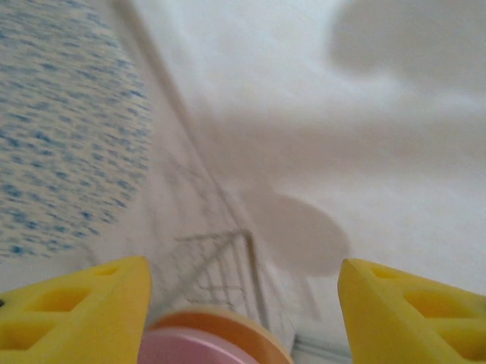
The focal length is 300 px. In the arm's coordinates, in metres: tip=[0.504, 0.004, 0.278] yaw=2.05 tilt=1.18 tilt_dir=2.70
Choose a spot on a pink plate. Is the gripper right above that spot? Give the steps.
Pink plate: at (171, 345)
Where the gripper would land: left of the image
Offset right in the image ≈ 0.146 m
Offset up in the image ≈ -0.119 m
Image right, in the arm's axes = (cos(yaw), sin(yaw)) = (cos(2.05), sin(2.05)) = (-0.461, 0.887)
Image up, in the arm's axes = (-sin(yaw), cos(yaw)) = (-0.887, -0.461)
Move = offset right × image right + offset up × image up = 0.146 × (-0.461, 0.887) + (-0.119) × (-0.887, -0.461) = (0.038, 0.184) m
New position = tip + move = (0.504, 0.004) + (0.038, 0.184) = (0.542, 0.188) m
Length of the move = √(0.038² + 0.184²) = 0.188 m
Lined up (within 0.02 m)? 0.188 ≥ 0.02, so no
